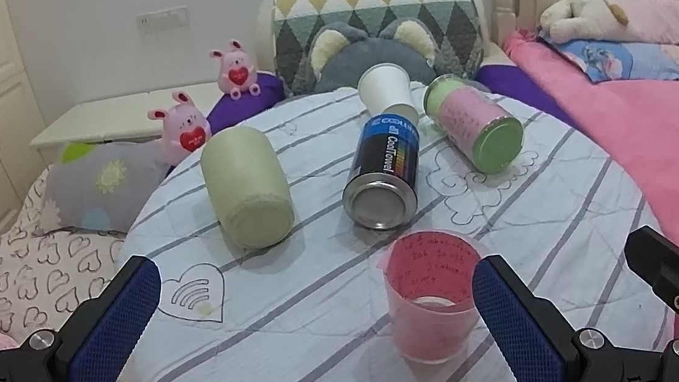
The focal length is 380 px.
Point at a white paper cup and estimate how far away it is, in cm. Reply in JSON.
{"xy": [386, 89], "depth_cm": 45.6}
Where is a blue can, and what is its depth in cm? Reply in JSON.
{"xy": [381, 169], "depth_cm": 30.5}
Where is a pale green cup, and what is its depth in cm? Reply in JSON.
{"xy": [247, 188], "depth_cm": 31.0}
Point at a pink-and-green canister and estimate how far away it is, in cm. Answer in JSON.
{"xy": [473, 129], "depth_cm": 35.7}
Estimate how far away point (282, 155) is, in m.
0.46
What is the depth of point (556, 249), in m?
0.26
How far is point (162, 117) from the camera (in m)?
0.70
